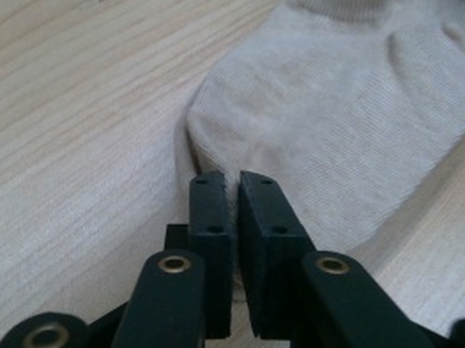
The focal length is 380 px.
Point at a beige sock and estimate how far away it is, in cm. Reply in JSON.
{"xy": [340, 103], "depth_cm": 13.9}
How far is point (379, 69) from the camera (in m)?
0.15
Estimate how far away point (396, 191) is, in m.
0.12
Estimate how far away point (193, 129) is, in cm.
12.7
